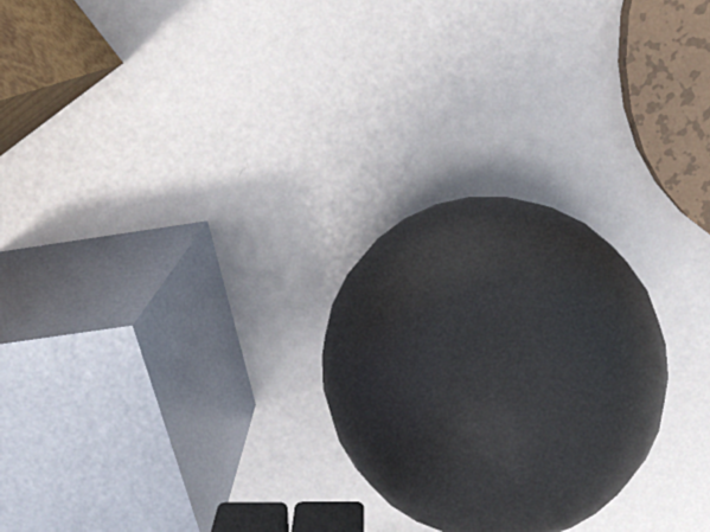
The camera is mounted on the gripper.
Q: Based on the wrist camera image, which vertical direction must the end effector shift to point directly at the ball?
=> up
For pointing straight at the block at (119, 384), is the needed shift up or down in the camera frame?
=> up
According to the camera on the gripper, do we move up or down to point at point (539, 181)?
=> up
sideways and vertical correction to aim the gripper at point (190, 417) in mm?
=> left 15, up 11
